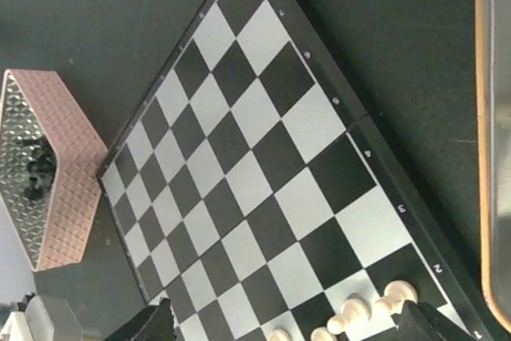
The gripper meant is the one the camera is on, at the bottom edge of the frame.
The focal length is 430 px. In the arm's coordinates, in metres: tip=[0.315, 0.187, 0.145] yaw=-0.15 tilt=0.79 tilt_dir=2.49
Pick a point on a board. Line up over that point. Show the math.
Board: at (257, 131)
Where the gripper would land: (485, 226)
Gap right in the image ≈ -0.129 m
Gap up in the image ≈ 0.043 m
Image right, in the arm's axes = (cos(yaw), sin(yaw)) = (cos(-0.15), sin(-0.15)) = (0.989, -0.149)
Image up, in the arm's axes = (-sin(yaw), cos(yaw)) = (0.149, 0.989)
Move = gap right × image right + gap up × image up = -0.129 × (0.989, -0.149) + 0.043 × (0.149, 0.989) = (-0.121, 0.062) m
Target = tip + move = (0.315, 0.187) + (-0.121, 0.062) = (0.194, 0.249) m
Distance to move = √((-0.121)² + 0.062²) = 0.136 m
Lined up already (within 0.02 m)? 0.136 ≥ 0.02, so no
